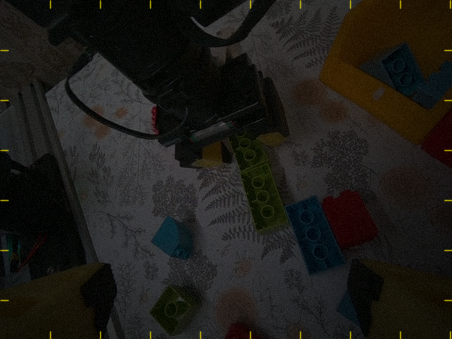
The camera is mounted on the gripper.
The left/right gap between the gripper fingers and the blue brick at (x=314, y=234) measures 7.6 cm to the right.
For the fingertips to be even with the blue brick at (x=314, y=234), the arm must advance 12.6 cm.
